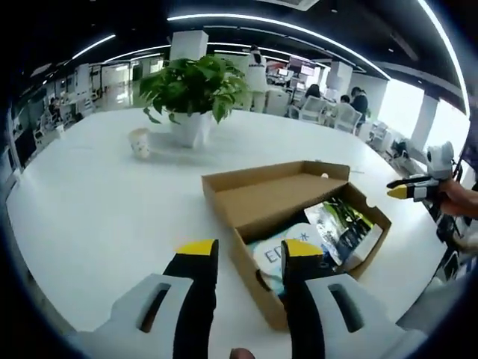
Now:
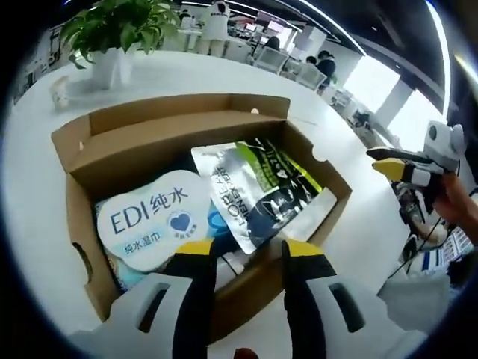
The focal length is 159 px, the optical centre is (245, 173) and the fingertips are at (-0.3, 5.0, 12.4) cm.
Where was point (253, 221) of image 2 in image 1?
[339, 249]
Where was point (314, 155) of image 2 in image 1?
[367, 204]
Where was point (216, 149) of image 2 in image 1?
[315, 208]
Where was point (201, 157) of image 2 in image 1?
[309, 214]
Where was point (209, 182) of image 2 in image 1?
[316, 229]
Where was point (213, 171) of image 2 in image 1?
[317, 222]
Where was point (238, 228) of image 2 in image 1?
[333, 252]
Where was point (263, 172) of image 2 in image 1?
[339, 219]
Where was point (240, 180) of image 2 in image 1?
[329, 226]
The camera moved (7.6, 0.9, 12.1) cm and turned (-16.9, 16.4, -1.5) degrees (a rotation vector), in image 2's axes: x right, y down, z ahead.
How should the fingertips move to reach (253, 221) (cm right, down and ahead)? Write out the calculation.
Same point in image 1: (339, 249)
Lens distortion: too large to triangulate
Depth by eye ≈ 15.2 cm
Right of the camera ≈ 0.8 cm
Down from the camera ≈ 4.8 cm
From the fingertips = (right, down, depth) - fingertips = (0.8, 4.8, 15.2) - (-0.3, 5.0, 12.4) = (1.1, -0.2, 2.8) cm
Between the fingers? no
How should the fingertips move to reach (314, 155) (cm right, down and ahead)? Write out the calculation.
Same point in image 1: (367, 204)
Lens distortion: too large to triangulate
Depth by eye ≈ 22.1 cm
Right of the camera ≈ 10.2 cm
Down from the camera ≈ -2.6 cm
From the fingertips = (right, down, depth) - fingertips = (10.2, -2.6, 22.1) - (-0.3, 5.0, 12.4) = (10.5, -7.6, 9.7) cm
Between the fingers? no
